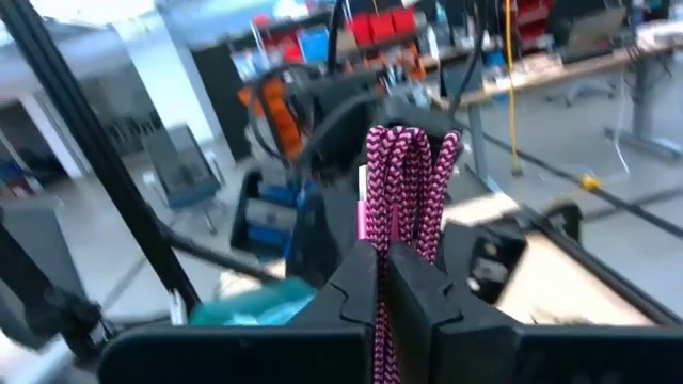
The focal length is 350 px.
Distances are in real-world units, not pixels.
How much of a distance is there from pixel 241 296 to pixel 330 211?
57.5cm

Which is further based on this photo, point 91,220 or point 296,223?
point 91,220

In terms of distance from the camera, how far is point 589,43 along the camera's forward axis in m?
2.355

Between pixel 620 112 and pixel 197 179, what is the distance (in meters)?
4.081

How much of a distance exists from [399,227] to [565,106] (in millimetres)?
4585

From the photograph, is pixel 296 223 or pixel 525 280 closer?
pixel 296 223

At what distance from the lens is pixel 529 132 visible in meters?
3.435

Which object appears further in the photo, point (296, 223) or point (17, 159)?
point (17, 159)

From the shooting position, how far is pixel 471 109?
101.88 inches

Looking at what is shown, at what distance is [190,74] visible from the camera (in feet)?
14.716

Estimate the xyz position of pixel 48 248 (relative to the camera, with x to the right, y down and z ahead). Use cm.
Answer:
(-84.3, 15.3, 98.1)

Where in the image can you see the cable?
(400, 192)

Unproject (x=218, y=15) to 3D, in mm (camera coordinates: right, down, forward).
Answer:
(-1569, -2262, 4333)

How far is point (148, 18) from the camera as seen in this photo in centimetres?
427.6

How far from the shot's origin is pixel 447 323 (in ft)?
0.192

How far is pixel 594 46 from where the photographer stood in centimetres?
228.0

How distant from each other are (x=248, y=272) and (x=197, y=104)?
4587 millimetres

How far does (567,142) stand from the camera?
9.886 ft
